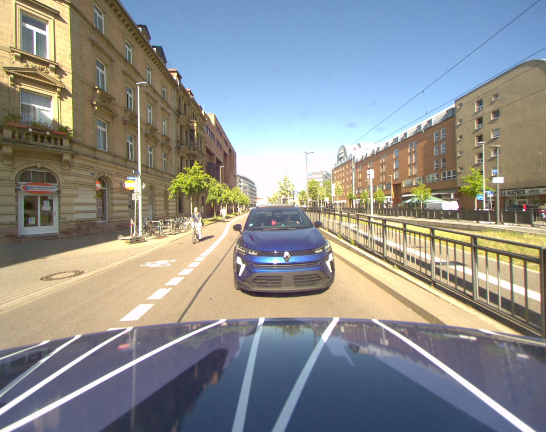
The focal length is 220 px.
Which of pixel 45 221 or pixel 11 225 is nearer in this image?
pixel 11 225

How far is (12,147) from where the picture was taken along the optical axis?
29.3ft

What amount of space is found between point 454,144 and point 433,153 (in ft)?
16.3

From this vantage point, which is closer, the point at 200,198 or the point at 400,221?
the point at 400,221

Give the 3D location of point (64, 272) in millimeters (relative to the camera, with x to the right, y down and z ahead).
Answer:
(-5886, 1573, 5938)

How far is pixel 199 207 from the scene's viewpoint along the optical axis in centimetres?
3277

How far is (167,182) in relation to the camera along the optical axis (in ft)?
73.8

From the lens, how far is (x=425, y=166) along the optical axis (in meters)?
48.2

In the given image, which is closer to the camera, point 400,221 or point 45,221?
point 45,221

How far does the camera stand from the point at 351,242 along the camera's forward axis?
699cm

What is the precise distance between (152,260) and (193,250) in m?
1.79

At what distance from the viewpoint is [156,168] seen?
799 inches

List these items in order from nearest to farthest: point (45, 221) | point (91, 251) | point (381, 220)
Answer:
point (91, 251), point (45, 221), point (381, 220)

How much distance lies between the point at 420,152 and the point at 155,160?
53.0 meters

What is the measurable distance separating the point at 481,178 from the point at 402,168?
1134 inches

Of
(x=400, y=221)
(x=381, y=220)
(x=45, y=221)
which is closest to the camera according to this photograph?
(x=45, y=221)

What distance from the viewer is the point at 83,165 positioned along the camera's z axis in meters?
11.9

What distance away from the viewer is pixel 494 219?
14.0 metres

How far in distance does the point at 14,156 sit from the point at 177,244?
857 cm

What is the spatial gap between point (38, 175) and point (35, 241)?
4922 mm

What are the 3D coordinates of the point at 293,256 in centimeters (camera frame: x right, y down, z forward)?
(30, 63, 352)

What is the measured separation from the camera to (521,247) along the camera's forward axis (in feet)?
29.0

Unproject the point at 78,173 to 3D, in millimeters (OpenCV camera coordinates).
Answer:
(-10916, -2365, 11613)
